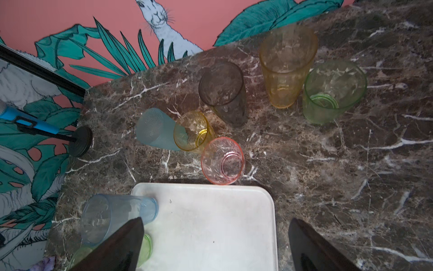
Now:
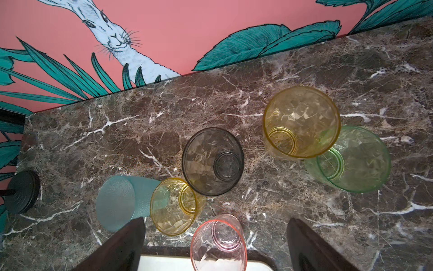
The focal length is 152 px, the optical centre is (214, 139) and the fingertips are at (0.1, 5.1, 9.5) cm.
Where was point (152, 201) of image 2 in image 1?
[175, 128]
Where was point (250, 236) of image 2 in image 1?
[252, 169]
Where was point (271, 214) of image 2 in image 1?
[271, 152]
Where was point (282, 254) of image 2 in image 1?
[278, 183]
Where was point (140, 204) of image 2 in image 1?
[167, 130]
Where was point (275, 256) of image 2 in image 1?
[272, 185]
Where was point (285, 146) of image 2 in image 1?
[287, 98]
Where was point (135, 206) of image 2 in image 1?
[163, 130]
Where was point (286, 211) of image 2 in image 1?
[284, 149]
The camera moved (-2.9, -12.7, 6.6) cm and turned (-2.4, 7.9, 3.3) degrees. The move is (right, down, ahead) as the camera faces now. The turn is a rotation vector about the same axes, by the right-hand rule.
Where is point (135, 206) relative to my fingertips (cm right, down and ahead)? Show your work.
Match in image 1: (163, 130)
Lens distortion: small
Corrected for the turn = (163, 130) rotated by (2.4, -7.9, -3.3) degrees = (138, 127)
Parallax in y = 127 - 206 = -79 px
Pixels from centre = 127 - 139 = -12 px
Depth = (focal length · move down - pixels from centre · move ahead) / parallax = (152 · (-12.7) - (-12) · 6.6) / (-79) = (-1930.4 - (-79.2)) / (-79) = -1851.2 / (-79) = 23.4 cm
Right of the camera ≈ -12.2 cm
Down from the camera ≈ 9.7 cm
From the fingertips = (right, down, depth) - fingertips = (-12.2, 9.7, 23.4) - (0.1, 5.1, 9.5) = (-12.3, 4.6, 13.9) cm
Between the fingers? no
